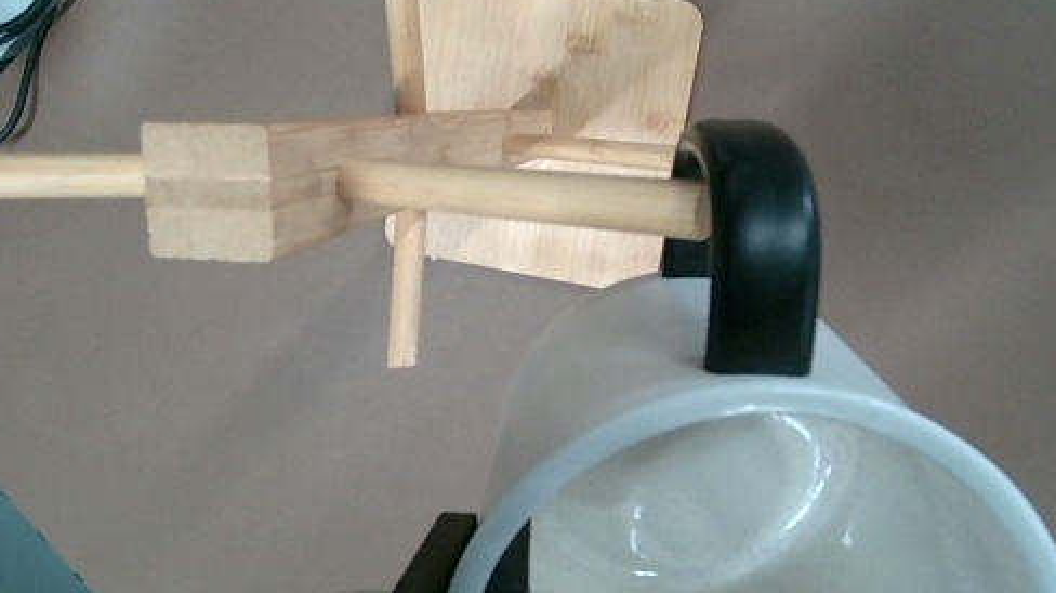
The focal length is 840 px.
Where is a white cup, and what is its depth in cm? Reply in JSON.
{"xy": [795, 518], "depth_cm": 19.3}
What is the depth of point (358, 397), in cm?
53.6
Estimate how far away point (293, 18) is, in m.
0.495
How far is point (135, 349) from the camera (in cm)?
56.2
